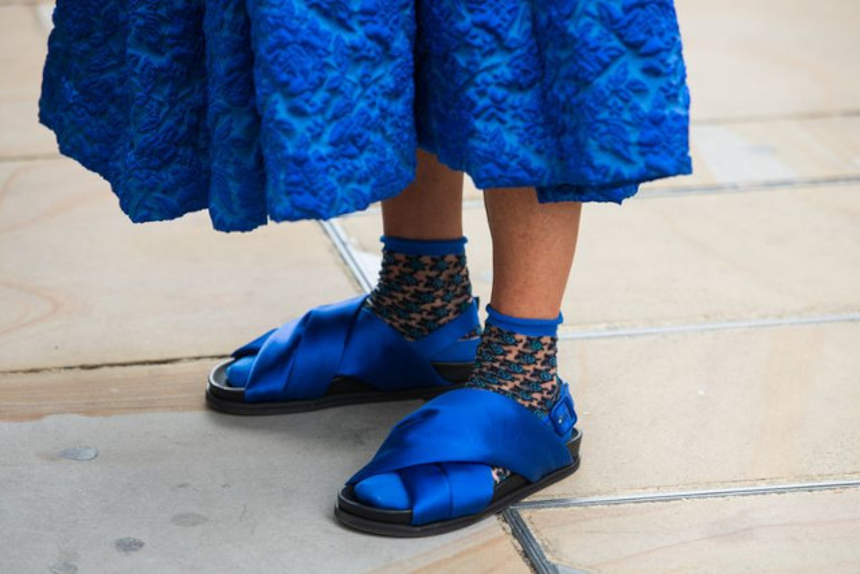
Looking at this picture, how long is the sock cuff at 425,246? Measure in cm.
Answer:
Approximately 8.2 cm.
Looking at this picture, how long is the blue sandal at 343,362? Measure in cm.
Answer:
Approximately 25.9 cm.
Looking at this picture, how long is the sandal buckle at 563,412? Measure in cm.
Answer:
Approximately 4.8 cm.
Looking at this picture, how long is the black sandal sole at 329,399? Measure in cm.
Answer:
Approximately 25.2 cm.
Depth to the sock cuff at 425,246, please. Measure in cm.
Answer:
Close to 181.5 cm.
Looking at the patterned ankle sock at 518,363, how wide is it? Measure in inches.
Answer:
It's about 2.9 in across.
